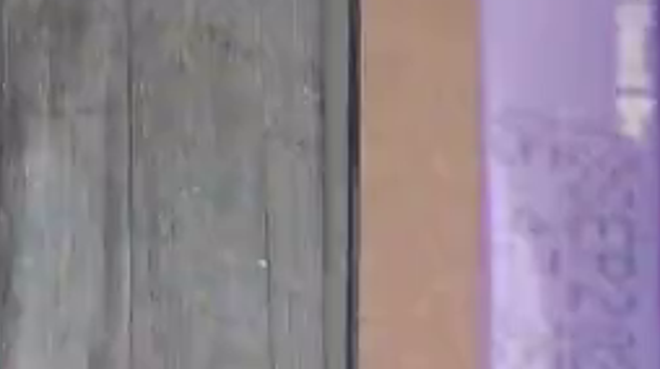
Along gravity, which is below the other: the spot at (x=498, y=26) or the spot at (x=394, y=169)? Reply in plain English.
It's the spot at (x=394, y=169).

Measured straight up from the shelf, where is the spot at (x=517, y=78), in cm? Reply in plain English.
Its height is 20.2 cm.

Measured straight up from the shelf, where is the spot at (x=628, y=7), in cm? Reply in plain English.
It's 20.3 cm up.

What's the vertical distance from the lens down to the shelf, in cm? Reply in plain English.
The camera is at 31.1 cm.

